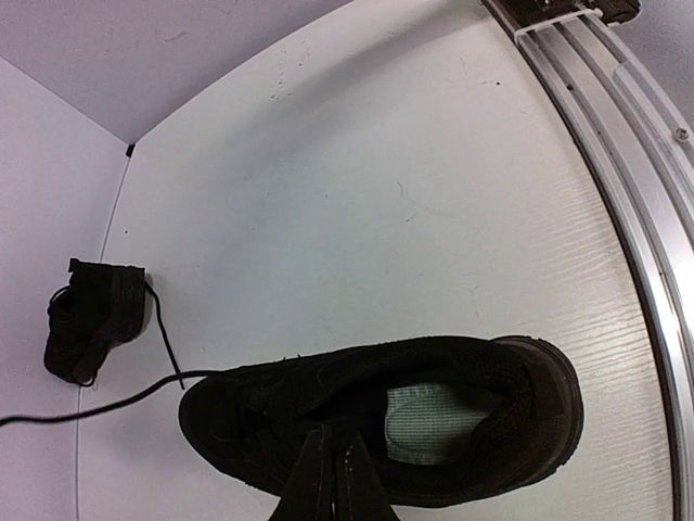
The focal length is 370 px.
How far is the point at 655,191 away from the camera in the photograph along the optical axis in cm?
18.0

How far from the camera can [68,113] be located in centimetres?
61.7

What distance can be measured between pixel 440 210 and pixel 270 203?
18.4 cm

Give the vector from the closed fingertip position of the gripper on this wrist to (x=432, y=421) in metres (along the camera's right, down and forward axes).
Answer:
(0.049, 0.035, 0.081)

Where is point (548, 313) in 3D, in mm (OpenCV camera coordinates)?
(134, 38, 208)

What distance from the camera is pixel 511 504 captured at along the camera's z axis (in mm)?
172

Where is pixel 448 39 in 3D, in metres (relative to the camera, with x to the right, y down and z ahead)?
(0.120, -0.233, 0.344)

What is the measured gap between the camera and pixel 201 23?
529 millimetres

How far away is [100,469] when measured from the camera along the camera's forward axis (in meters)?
0.383

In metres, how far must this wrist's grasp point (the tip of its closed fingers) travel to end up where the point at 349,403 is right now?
0.087

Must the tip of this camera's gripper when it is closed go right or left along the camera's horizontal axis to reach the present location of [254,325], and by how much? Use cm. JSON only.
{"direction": "left", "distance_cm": 7.7}

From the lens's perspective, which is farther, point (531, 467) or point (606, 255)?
point (606, 255)

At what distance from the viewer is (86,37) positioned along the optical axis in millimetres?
497

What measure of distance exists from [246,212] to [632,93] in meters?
0.391

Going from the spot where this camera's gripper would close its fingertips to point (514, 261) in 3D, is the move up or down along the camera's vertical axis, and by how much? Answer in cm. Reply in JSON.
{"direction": "up", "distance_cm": 4.7}

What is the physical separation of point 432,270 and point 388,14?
0.364m

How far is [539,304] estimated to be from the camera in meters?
0.213

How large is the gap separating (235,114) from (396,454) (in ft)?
1.599

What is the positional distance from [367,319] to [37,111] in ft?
2.538

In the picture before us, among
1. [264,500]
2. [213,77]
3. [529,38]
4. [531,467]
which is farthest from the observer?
[213,77]

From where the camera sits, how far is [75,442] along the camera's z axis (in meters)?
0.463

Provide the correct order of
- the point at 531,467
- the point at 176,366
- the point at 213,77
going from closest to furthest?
the point at 531,467
the point at 176,366
the point at 213,77

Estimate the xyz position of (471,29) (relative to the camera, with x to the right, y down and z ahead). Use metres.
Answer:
(0.145, -0.243, 0.333)

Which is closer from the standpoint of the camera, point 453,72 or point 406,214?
point 406,214

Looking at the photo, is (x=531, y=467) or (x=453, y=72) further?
(x=453, y=72)

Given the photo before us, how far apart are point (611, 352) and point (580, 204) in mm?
103

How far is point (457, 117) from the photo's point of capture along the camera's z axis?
301 millimetres
